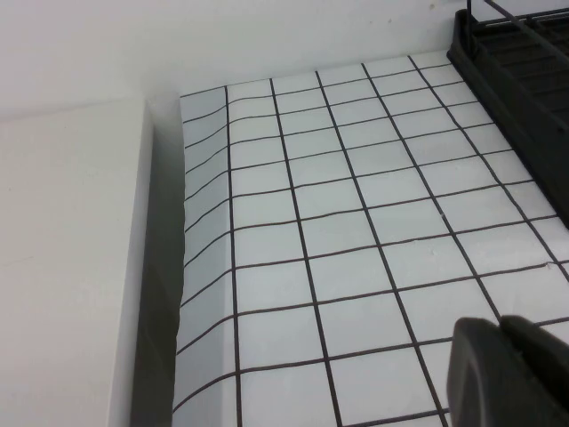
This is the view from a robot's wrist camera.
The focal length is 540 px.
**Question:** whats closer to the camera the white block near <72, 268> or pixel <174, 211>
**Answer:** The white block near <72, 268>

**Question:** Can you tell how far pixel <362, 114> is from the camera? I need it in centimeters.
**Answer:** 50.9 cm

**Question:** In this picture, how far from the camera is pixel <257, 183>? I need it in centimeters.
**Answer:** 44.1 cm

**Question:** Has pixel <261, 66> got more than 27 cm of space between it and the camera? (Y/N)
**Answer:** Y

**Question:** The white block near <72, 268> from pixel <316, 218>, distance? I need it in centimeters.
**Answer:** 17.8 cm

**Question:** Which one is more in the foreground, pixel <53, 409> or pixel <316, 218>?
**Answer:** Pixel <53, 409>

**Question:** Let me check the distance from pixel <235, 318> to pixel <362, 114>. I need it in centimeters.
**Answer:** 25.7 cm

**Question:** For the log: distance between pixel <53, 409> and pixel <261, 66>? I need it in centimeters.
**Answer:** 39.1 cm

